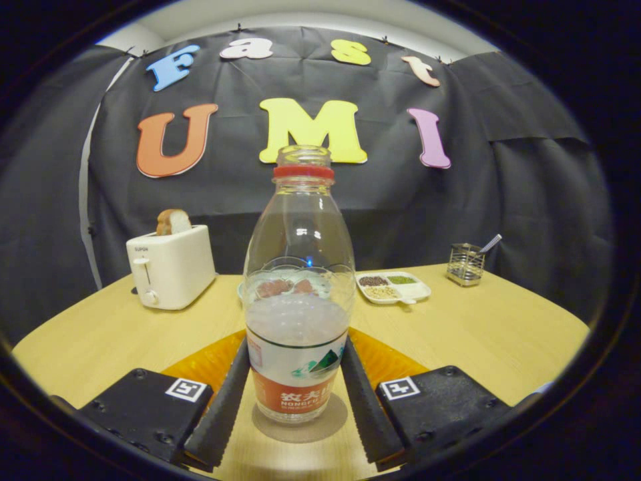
- Which is further into the scene, the cream toaster at (170, 268) or the orange coaster at (199, 363)? Reply in plain English.
- The cream toaster, it's more distant.
- What's the range from the camera to the spot at (322, 374) (cm)? Reply in plain English.
- The spot at (322, 374) sits about 10.2 centimeters away.
- What distance separates the spot at (318, 330) from the camera (cm)? Reply in plain English.
- Looks like 9.6 centimeters.
- Tell me which of the spot at (356, 194) and the spot at (374, 304) is more distant from the lens. Reply in plain English.
- The spot at (356, 194).
- Who is nearer to the camera, the spot at (107, 260) or the spot at (232, 294)? Reply in plain English.
- The closer one is the spot at (232, 294).
